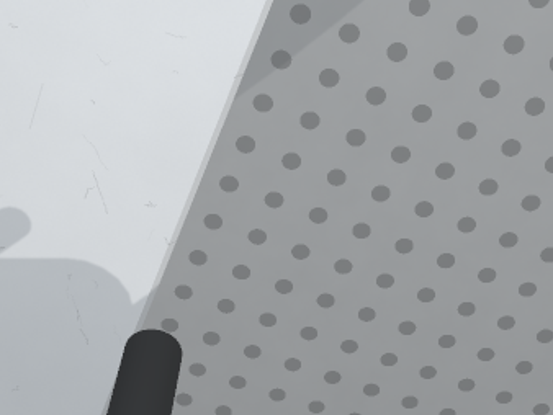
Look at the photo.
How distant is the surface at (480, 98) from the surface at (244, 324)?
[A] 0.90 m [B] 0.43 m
[B] 0.43 m
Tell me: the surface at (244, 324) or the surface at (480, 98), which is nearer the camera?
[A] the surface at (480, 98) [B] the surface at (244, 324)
[A] the surface at (480, 98)
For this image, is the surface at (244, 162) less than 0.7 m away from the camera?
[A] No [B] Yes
[A] No
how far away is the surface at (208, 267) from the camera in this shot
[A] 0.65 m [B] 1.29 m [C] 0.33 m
[B] 1.29 m
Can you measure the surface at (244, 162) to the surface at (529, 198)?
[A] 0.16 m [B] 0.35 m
[B] 0.35 m
